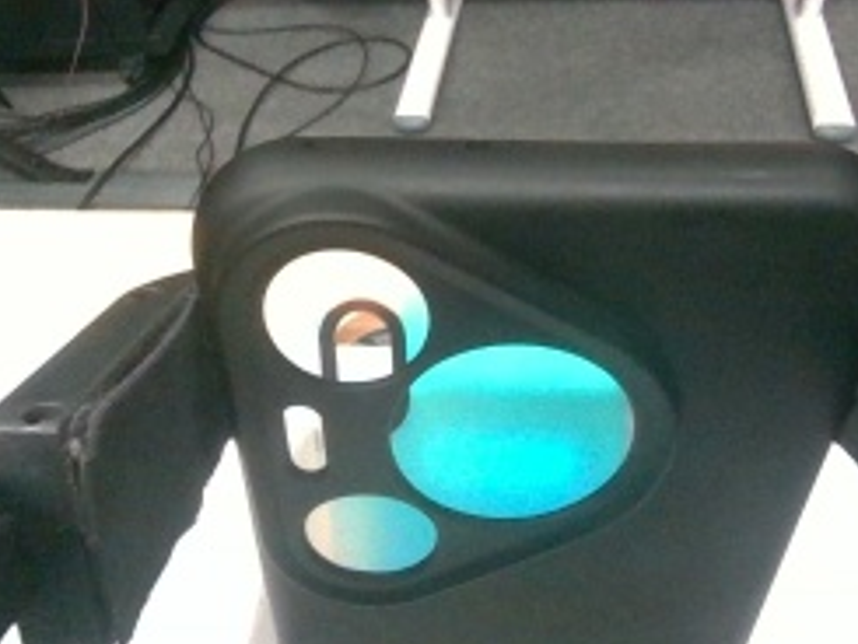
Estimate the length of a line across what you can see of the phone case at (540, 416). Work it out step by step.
Actual size ≈ 7.1 cm
Endpoints: (236, 416), (845, 416)
Size in the image = 845 - 236 = 609 px
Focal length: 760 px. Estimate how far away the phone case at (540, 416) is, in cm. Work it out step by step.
Depth = focal length * actual size / size in the image = 760 * 7.1 / 609 = 8.9 cm
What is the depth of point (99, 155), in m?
1.458
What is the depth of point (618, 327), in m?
0.082
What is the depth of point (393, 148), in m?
0.081
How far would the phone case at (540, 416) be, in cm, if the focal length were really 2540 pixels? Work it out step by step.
Depth = focal length * actual size / size in the image = 2540 * 7.1 / 609 = 29.6 cm
